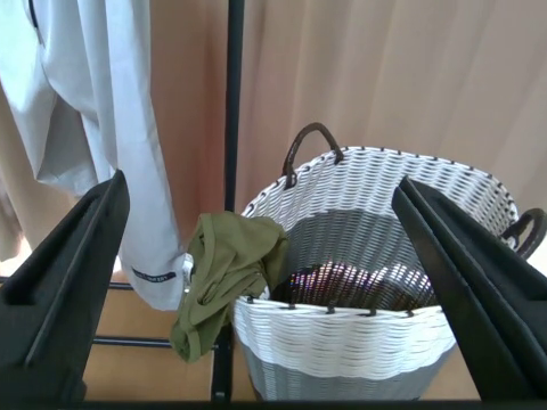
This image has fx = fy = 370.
| point (238, 186)/point (367, 149) farther from lens | point (238, 186) |
| point (400, 376) vs point (215, 138) farther | point (215, 138) |
| closer to viewer point (264, 155) vs point (47, 108) | point (47, 108) |
| point (419, 39) distance from lens | 73.4 centimetres |
| Euclidean point (47, 108)–point (215, 138) | 33.4 centimetres |
| Euclidean point (238, 186)–point (400, 376) | 53.7 centimetres |
